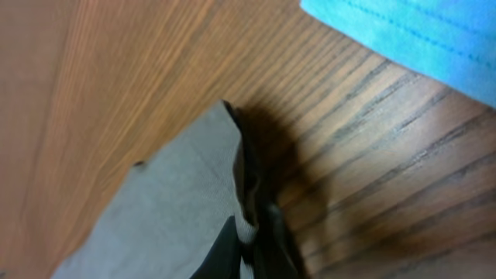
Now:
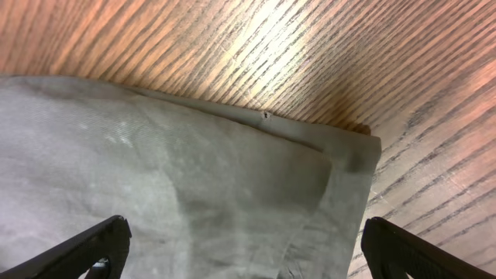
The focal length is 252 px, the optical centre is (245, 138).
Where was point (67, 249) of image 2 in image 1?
on the gripper
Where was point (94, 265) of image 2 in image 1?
on the gripper
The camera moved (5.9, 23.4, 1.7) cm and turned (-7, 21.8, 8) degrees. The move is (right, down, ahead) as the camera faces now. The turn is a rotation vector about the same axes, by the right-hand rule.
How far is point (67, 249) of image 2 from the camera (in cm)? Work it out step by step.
In image 1: it moves with the camera, so can't triangulate
Estimated depth ≈ 6.5 cm
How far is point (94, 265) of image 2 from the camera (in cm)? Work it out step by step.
In image 1: it moves with the camera, so can't triangulate
Estimated depth ≈ 7.8 cm
